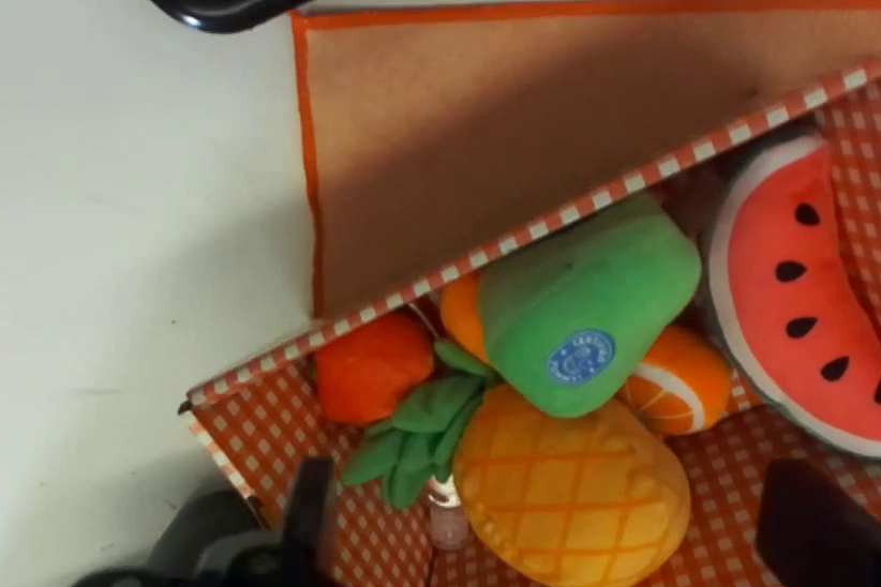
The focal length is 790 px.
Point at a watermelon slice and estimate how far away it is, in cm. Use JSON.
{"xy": [802, 341], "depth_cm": 28.4}
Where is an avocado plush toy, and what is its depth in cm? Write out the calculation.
Location: (583, 296)
Edges: (489, 363), (698, 259)
Apparent span = √((698 - 489)² + (363 - 259)²) = 233 px
Physical span ≈ 8.0 cm
Depth = focal length × physical span / apparent span = 790 × 8.0 / 233 = 27.1 cm
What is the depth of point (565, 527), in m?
0.302
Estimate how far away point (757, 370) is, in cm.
29.6
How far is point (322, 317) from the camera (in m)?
0.389
